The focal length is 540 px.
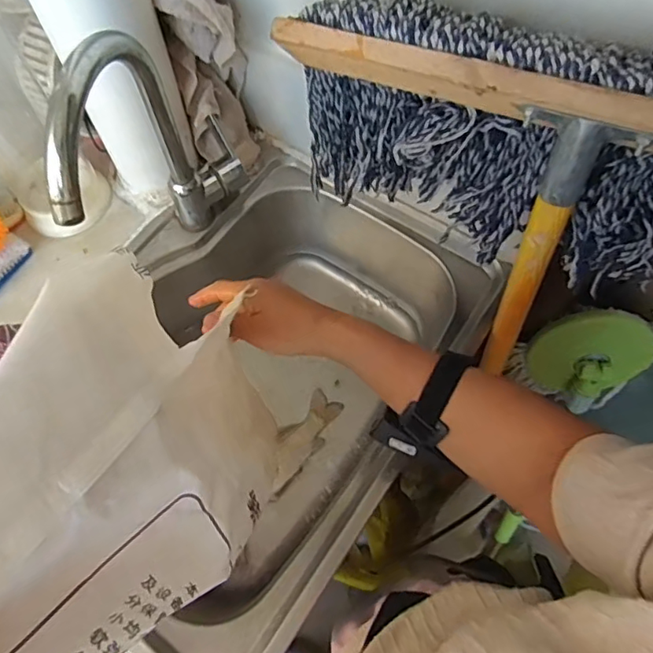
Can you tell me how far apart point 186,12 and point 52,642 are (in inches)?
20.95

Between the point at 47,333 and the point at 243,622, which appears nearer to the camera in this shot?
the point at 47,333

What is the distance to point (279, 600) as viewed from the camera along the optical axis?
0.537 meters

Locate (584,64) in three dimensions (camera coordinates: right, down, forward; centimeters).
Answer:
(16.1, -16.4, 34.4)

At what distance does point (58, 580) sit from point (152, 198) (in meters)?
0.524

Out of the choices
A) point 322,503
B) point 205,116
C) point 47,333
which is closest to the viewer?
point 47,333

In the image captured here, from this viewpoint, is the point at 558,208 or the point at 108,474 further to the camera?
the point at 558,208

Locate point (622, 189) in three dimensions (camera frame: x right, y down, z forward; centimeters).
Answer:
(22.4, -10.4, 42.5)

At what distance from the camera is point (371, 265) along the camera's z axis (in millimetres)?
784

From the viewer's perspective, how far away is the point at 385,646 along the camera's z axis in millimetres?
434

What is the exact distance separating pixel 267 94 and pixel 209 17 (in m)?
0.157

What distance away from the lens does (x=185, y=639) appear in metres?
0.518

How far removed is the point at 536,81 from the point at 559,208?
0.110m

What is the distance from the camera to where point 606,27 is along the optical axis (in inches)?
15.71

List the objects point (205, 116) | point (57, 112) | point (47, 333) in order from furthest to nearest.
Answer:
point (205, 116)
point (57, 112)
point (47, 333)

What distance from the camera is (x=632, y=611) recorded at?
23.8 cm

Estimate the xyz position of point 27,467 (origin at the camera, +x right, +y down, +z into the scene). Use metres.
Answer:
(-0.143, 0.067, 0.254)

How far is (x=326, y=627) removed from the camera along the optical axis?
121.7cm

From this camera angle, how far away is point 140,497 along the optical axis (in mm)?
302

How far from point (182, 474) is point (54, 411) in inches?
3.47

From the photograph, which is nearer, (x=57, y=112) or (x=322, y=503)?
(x=57, y=112)

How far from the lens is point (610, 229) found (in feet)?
1.432

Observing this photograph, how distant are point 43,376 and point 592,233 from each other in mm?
415
